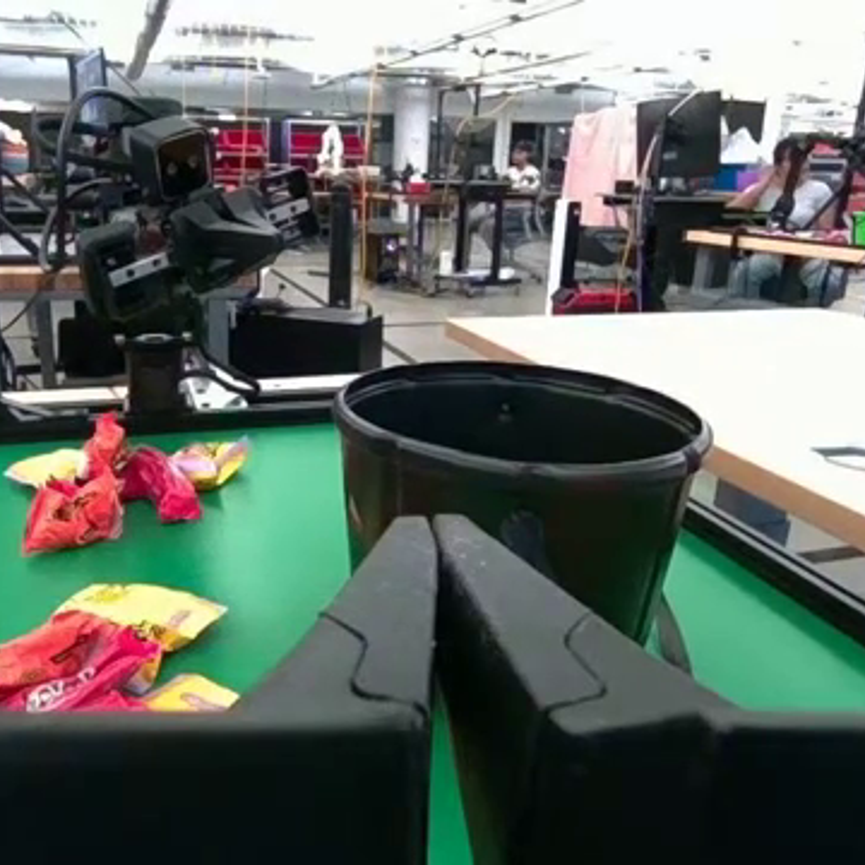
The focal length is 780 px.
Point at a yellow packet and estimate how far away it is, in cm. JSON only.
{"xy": [179, 695], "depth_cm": 36.7}
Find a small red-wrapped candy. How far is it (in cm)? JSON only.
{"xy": [157, 481], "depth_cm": 57.8}
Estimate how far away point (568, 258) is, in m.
4.328
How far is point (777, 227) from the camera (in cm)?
328.6
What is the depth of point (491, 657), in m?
0.072
